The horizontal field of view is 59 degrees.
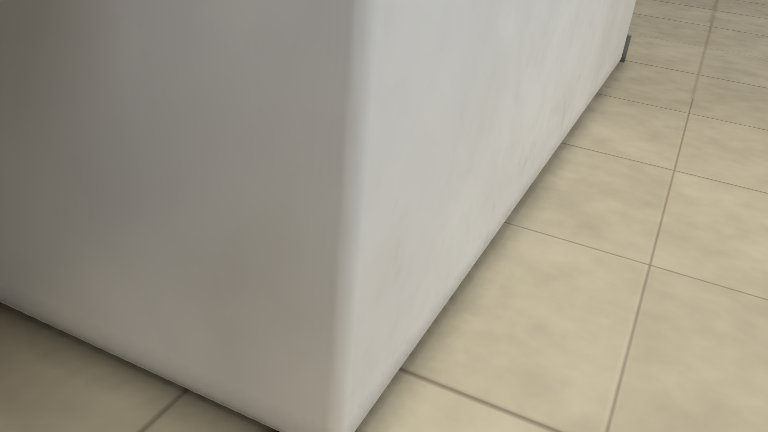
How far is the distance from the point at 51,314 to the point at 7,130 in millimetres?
213

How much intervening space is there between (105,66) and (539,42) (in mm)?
575

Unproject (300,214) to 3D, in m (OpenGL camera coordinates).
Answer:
(-0.065, 0.001, -0.520)

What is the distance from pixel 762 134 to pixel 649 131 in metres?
0.283

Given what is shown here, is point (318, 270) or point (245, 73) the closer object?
point (245, 73)

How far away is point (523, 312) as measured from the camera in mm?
861

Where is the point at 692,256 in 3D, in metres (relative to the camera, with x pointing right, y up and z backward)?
(0.470, -0.062, -1.025)

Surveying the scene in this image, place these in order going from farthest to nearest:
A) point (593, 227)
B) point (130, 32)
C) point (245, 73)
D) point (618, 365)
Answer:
1. point (593, 227)
2. point (618, 365)
3. point (130, 32)
4. point (245, 73)

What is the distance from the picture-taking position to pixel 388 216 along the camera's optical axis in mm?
563

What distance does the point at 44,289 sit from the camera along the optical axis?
0.723 meters

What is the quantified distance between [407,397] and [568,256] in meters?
0.398

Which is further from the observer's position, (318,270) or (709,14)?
(709,14)

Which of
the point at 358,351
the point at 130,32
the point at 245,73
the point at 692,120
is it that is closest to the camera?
the point at 245,73

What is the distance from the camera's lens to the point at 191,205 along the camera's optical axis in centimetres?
56.9

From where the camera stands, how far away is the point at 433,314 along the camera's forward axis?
2.623ft

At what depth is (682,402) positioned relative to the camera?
0.740 meters

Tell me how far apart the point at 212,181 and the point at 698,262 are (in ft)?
2.538

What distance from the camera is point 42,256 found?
2.293 ft

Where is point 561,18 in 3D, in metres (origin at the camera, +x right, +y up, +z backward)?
(0.263, 0.293, -0.997)

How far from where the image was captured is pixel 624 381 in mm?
762

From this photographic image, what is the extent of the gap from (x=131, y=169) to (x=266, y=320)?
17.6 cm

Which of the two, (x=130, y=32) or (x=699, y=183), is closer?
(x=130, y=32)

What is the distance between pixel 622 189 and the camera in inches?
47.88
